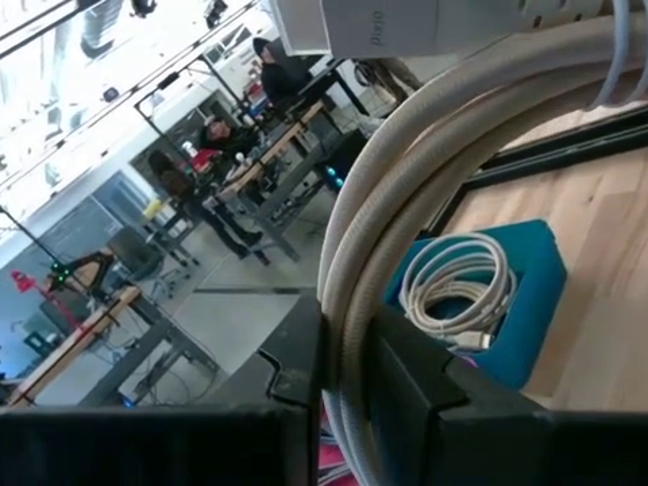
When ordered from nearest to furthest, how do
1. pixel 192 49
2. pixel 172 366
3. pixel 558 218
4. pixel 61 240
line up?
pixel 558 218, pixel 172 366, pixel 61 240, pixel 192 49

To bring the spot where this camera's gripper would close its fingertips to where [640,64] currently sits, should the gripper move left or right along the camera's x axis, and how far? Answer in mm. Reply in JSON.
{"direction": "right", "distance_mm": 46}

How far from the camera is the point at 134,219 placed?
4.576 m

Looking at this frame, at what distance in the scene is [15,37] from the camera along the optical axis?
134.02 inches

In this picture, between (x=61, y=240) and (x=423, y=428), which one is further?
(x=61, y=240)

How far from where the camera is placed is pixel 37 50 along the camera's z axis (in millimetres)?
3980

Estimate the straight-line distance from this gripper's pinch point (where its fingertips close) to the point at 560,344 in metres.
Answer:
0.407

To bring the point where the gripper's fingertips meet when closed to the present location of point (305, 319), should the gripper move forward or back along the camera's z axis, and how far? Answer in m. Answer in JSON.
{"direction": "back", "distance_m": 0.020}

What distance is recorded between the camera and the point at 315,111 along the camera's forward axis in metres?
4.158

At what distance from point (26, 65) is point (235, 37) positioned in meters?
2.086

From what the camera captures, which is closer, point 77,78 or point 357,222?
point 357,222

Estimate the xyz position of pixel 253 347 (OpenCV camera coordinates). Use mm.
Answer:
(-477, 702, 2905)

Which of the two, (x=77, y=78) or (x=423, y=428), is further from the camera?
(x=77, y=78)

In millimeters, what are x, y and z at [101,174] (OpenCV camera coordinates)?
(-2340, -718, 4463)

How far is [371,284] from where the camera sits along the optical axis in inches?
3.49

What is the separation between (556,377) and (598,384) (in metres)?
0.036

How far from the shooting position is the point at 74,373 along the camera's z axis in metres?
2.905

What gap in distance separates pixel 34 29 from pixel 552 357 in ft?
14.623

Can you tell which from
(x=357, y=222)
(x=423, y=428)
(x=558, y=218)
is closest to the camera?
(x=423, y=428)

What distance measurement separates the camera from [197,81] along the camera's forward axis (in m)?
4.627

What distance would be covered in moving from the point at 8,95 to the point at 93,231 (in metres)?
1.554

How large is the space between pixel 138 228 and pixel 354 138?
247.0 cm

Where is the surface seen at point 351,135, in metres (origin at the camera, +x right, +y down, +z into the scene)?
(0.246, -0.971, 3.994)

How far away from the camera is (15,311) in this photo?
3.122 metres

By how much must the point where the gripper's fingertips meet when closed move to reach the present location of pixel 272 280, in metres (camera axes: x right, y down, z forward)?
(-0.443, 0.292, 3.547)

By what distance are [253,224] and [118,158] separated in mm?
1740

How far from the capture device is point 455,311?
0.568 m
